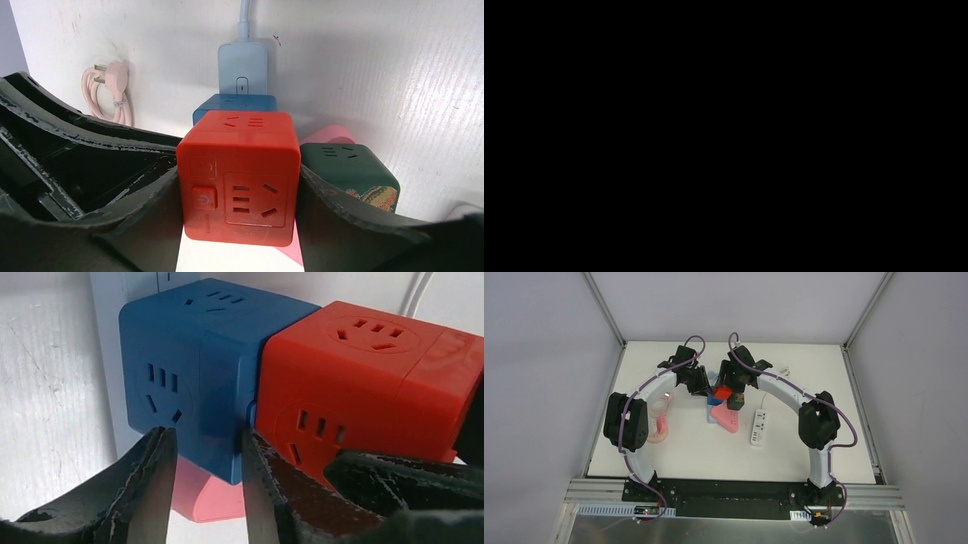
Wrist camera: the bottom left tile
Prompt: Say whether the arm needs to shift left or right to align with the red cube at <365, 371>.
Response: right

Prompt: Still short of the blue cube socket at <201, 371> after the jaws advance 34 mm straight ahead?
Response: no

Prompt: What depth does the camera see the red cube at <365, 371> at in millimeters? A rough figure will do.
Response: around 124 mm

